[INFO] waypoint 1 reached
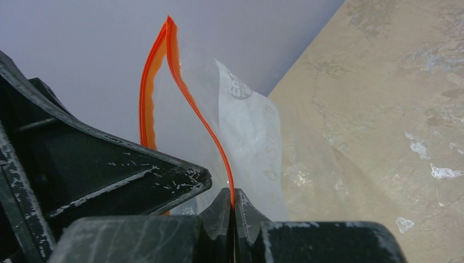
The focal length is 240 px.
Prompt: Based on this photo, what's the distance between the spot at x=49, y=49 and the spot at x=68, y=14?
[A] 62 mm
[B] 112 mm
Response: [A] 62 mm

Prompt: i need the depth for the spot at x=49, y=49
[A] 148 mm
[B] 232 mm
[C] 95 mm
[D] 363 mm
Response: [D] 363 mm

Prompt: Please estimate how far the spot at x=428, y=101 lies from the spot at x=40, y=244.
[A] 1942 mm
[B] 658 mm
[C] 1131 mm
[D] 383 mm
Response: [D] 383 mm

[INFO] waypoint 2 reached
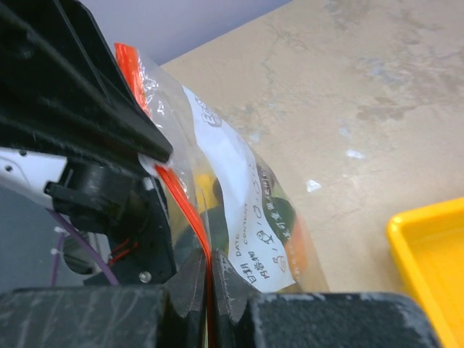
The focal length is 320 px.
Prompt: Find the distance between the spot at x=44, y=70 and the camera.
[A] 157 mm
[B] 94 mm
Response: [B] 94 mm

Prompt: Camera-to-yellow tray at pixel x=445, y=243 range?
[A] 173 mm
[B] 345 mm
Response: [B] 345 mm

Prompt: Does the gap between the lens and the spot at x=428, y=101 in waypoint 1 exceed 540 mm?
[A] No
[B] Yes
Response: [A] No

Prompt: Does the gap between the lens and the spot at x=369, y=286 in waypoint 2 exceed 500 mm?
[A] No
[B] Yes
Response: [A] No

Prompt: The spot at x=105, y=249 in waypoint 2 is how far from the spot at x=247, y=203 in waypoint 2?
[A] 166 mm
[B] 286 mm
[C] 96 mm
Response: [B] 286 mm

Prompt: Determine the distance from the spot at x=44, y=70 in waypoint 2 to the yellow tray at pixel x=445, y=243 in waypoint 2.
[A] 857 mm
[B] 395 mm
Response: [B] 395 mm

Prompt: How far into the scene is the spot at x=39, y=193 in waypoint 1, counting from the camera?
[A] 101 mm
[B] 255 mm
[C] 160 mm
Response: [A] 101 mm

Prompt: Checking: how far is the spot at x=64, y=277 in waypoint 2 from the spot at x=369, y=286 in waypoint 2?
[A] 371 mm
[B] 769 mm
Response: [A] 371 mm

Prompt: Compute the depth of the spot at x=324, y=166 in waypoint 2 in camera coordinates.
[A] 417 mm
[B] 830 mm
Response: [A] 417 mm

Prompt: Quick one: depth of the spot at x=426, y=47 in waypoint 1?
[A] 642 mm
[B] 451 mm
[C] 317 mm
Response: [C] 317 mm

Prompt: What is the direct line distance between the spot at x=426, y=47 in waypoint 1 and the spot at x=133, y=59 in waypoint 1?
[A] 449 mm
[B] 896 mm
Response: [A] 449 mm

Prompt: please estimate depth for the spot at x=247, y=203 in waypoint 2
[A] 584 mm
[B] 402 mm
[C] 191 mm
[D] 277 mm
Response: [C] 191 mm

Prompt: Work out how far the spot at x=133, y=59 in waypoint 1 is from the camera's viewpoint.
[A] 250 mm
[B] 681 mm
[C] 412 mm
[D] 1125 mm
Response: [C] 412 mm

